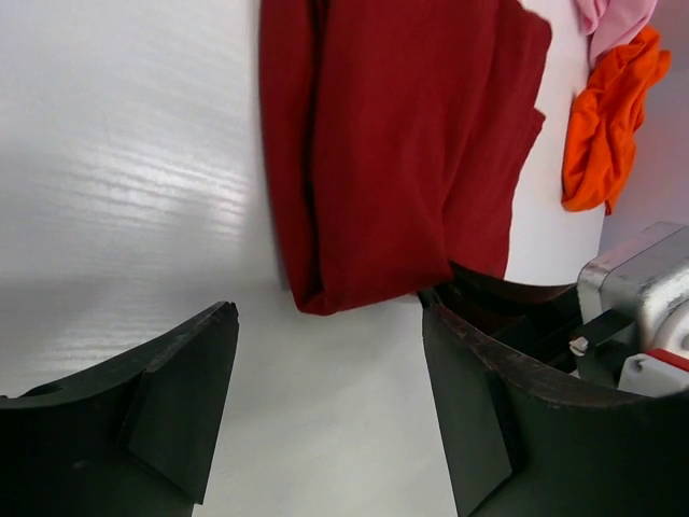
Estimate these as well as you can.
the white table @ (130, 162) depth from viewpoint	15.8 cm
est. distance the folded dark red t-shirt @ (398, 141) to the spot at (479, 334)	13.6 cm
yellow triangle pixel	not found
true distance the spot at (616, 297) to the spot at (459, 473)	7.0 cm
